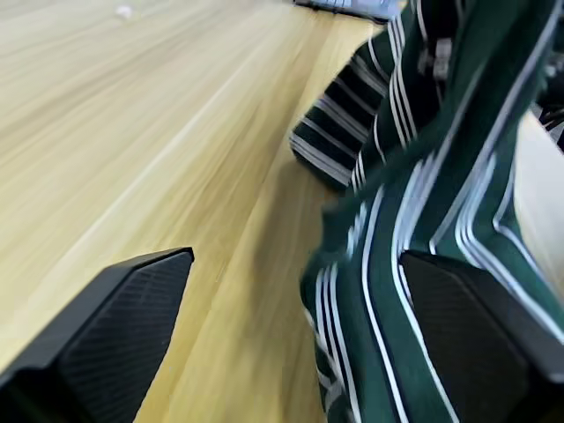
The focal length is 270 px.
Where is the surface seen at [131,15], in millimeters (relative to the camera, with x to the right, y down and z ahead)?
(-238, -329, 407)

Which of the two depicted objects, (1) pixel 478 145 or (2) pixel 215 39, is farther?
(2) pixel 215 39

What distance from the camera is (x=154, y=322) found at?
7.5 cm

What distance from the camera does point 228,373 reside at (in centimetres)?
12.9

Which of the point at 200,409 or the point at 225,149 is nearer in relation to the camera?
the point at 200,409

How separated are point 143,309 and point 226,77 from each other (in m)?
0.33

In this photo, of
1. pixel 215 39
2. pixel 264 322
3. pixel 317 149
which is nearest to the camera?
pixel 264 322

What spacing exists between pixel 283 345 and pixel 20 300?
13.8cm

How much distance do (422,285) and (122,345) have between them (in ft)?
0.27

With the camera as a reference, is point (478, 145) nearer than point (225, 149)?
Yes

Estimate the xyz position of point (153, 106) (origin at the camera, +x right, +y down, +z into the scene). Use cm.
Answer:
(-13.2, -12.2, 26.6)

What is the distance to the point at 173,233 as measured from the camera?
6.92 inches

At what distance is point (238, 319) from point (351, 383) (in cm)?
6.5

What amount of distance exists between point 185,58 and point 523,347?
0.42 m

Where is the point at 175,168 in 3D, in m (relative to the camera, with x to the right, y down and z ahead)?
(-0.089, -0.049, 0.215)

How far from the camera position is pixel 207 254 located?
0.17m

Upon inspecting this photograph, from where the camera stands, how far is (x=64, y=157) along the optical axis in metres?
0.20

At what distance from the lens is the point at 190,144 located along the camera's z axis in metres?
0.24

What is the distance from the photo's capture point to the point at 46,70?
27.8 cm

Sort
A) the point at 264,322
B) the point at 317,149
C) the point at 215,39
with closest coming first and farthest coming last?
1. the point at 264,322
2. the point at 317,149
3. the point at 215,39

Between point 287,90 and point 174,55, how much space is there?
0.504 feet

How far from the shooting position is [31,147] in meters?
0.20

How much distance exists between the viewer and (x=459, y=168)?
0.12 meters
